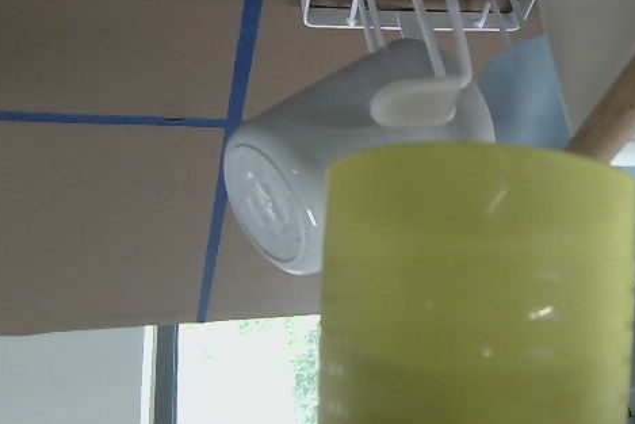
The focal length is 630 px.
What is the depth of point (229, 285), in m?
0.656
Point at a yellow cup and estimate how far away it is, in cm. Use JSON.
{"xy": [481, 260], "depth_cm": 10.0}
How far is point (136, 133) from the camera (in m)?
0.420
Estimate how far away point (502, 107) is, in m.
0.276
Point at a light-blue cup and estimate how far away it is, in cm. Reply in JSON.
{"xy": [520, 88], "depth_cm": 27.0}
